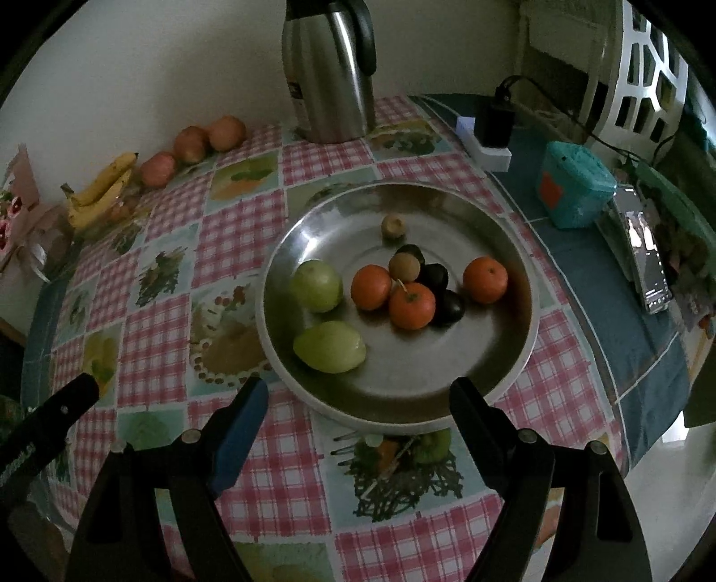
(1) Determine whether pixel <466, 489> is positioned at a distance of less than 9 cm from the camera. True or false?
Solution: False.
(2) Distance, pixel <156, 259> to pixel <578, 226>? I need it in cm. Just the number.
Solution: 55.3
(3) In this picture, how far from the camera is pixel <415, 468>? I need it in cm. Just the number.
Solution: 16.8
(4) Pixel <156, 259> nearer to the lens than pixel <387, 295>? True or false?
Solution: False.
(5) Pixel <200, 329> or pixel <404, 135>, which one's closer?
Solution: pixel <200, 329>
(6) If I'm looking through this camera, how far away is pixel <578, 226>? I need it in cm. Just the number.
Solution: 24.2
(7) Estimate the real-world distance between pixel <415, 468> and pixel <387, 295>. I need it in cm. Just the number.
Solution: 13.2
